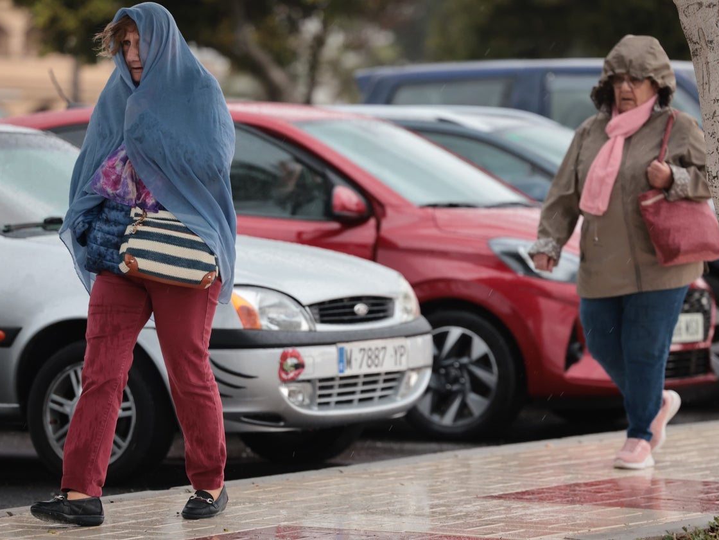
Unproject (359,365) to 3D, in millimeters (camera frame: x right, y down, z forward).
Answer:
(-1, 419, 13484)

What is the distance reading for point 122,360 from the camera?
10.5m

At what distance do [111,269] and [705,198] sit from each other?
143 inches

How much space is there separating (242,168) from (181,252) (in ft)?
22.6

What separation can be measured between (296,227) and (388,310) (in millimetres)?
2418

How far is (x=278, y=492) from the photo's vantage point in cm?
1204

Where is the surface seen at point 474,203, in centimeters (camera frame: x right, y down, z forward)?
(65, -37, 1731)

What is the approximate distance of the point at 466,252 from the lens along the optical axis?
1617 centimetres

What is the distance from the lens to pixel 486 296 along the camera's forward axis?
52.4ft

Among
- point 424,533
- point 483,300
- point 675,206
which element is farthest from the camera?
point 483,300

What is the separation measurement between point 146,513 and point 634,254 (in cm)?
318

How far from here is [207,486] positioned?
426 inches

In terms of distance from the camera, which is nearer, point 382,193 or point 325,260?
point 325,260

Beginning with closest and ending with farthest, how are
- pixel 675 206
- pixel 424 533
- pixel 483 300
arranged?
pixel 424 533 → pixel 675 206 → pixel 483 300

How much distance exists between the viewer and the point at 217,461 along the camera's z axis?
10.8 m

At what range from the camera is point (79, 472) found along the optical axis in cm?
1040

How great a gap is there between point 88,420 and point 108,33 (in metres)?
1.31

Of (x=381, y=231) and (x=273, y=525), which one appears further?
(x=381, y=231)

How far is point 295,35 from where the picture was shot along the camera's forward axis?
61809 mm

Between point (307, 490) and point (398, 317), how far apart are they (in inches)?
85.7

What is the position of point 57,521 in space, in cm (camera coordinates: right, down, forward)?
(-102, 85, 1034)

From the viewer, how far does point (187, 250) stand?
1033 centimetres
